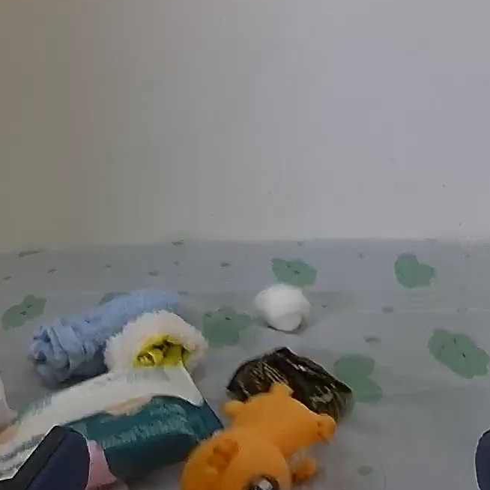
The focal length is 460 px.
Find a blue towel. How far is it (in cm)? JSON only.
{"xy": [67, 346], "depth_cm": 28.1}
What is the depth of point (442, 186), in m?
0.512
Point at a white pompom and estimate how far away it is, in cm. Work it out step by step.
Pixel: (283, 305)
Opposite edges: (269, 287), (299, 326)
Size in the image = √((299 - 269)² + (326 - 287)²) = 49 px
Physical size ≈ 3.9 cm
Distance from the camera = focal length × physical size / size in the image = 460 × 3.9 / 49 = 36.6 cm
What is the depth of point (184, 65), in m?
0.466
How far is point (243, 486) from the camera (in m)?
0.167
